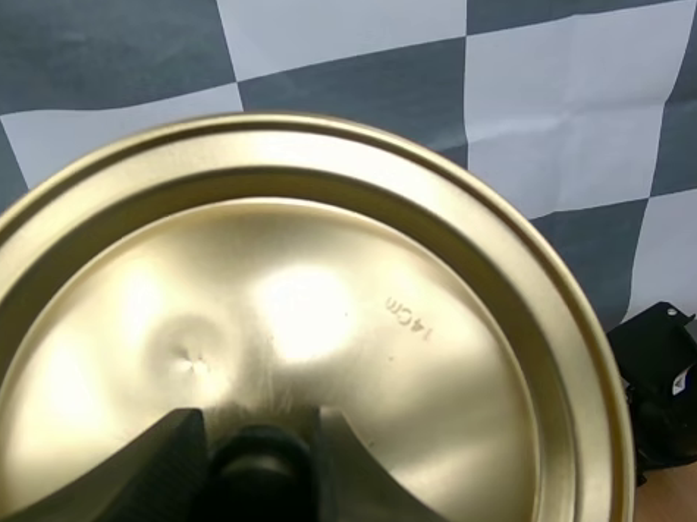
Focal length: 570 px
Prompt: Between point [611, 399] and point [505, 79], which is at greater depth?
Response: point [505, 79]

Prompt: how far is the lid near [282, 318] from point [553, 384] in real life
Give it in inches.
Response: 2.8 in

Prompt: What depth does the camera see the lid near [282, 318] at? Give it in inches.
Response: 5.8 in

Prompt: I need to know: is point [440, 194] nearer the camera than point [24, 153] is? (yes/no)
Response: yes

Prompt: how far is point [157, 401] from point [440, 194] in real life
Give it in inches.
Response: 3.5 in

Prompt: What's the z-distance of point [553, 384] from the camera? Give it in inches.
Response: 5.8 in

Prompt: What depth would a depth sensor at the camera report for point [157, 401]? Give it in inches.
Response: 5.5 in

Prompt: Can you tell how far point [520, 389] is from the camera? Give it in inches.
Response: 6.0 in

